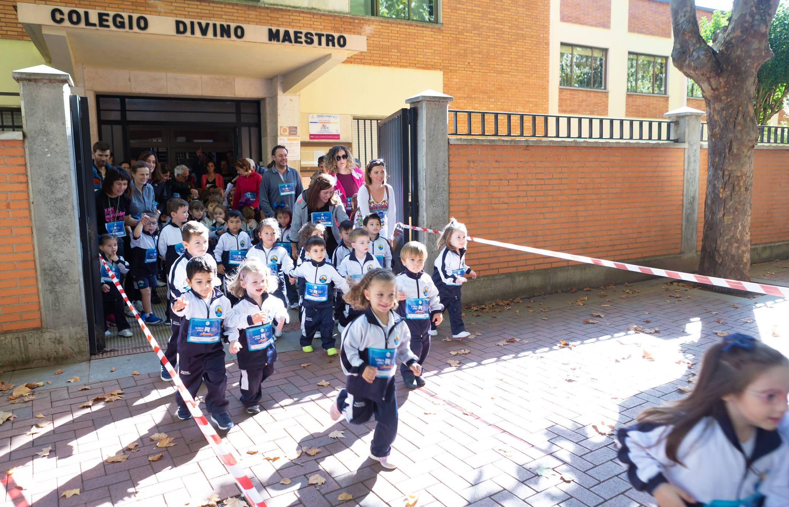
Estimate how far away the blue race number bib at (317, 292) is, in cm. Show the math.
Endpoints: (304, 291), (327, 291)
Physical size ≈ 25.2 cm
Size in the image = 327 - 304 = 23 px
Focal length ≈ 570 px
Distance from the camera = focal length * physical size / size in the image = 570 * 25.2 / 23 = 624.5 cm
